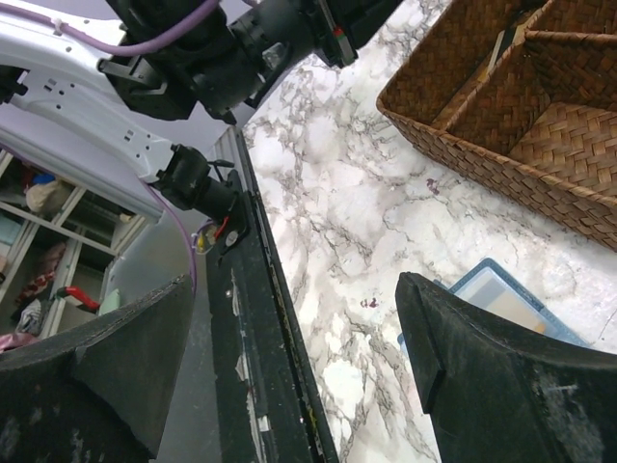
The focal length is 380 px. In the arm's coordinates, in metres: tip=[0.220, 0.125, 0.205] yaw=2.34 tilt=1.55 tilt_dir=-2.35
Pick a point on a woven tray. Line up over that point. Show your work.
Woven tray: at (527, 130)
Where the gripper would land: (487, 389)
Error right in the picture ≈ 0.099 m
Error up in the picture ≈ 0.199 m
Picture right, in the arm's axes = (cos(yaw), sin(yaw)) = (cos(2.34), sin(2.34)) = (-0.696, 0.718)
Picture up, in the arm's axes = (-sin(yaw), cos(yaw)) = (-0.718, -0.696)
Move = error right × picture right + error up × picture up = 0.099 × (-0.696, 0.718) + 0.199 × (-0.718, -0.696) = (-0.212, -0.067) m
Target = tip + move = (0.220, 0.125) + (-0.212, -0.067) = (0.008, 0.058) m
Distance to move = √((-0.212)² + (-0.067)²) = 0.222 m
Lined up before the move (within 0.02 m)? 0.222 ≥ 0.02, so no
